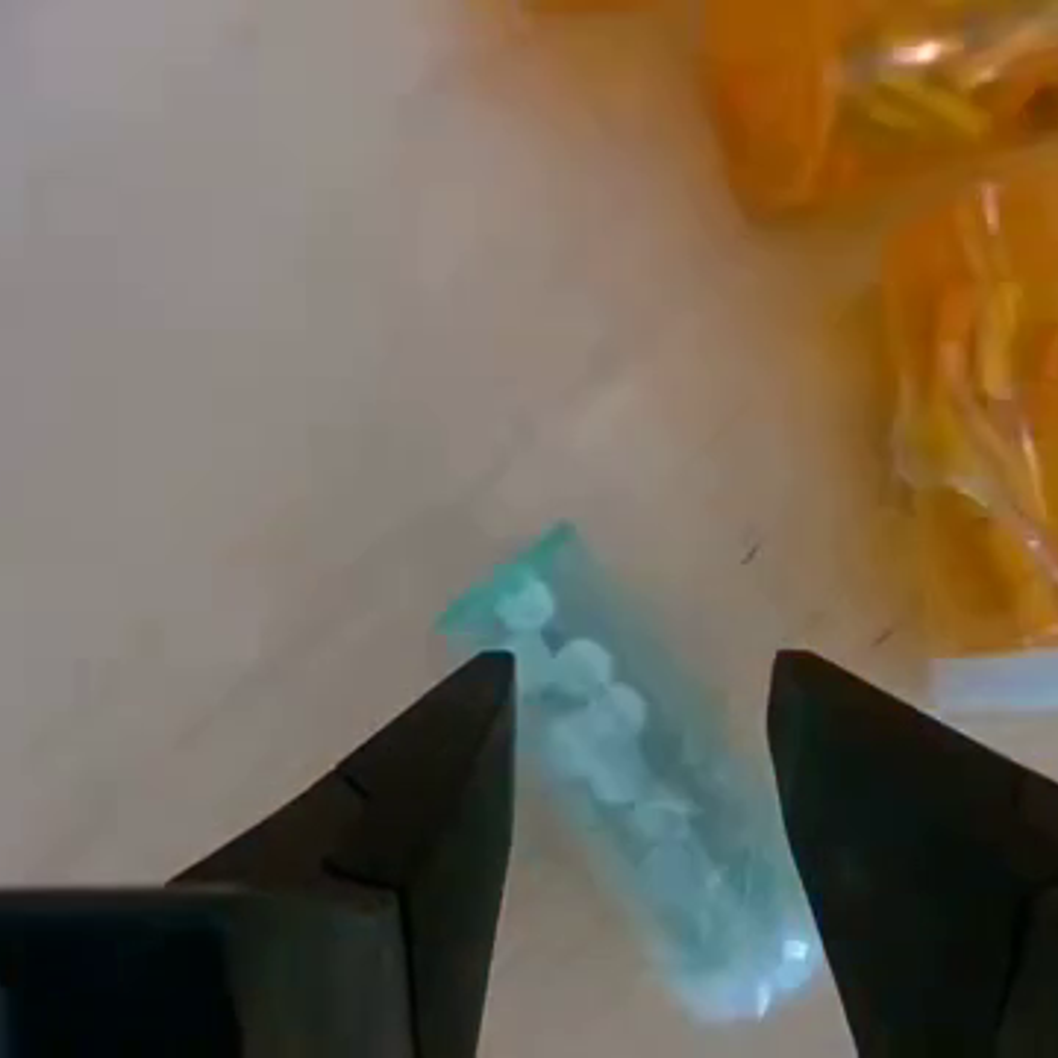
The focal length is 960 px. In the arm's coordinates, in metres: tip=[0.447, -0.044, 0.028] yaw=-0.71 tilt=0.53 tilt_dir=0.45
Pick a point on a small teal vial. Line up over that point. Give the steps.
Small teal vial: pixel (636, 780)
Spot straight below the gripper: (578, 701)
Error right in the picture ≈ 0.008 m
Error up in the picture ≈ -0.011 m
Picture right, in the arm's axes = (cos(yaw), sin(yaw)) = (cos(-0.71), sin(-0.71)) = (0.758, -0.652)
Picture up, in the arm's axes = (-sin(yaw), cos(yaw)) = (0.652, 0.758)
Move = error right × picture right + error up × picture up = 0.008 × (0.758, -0.652) + (-0.011) × (0.652, 0.758) = (-0.001, -0.014) m
Target = tip + move = (0.447, -0.044) + (-0.001, -0.014) = (0.446, -0.058) m
Distance to move = √((-0.001)² + (-0.014)²) = 0.014 m
Already lined up (within 0.02 m)? 0.014 < 0.02, so yes
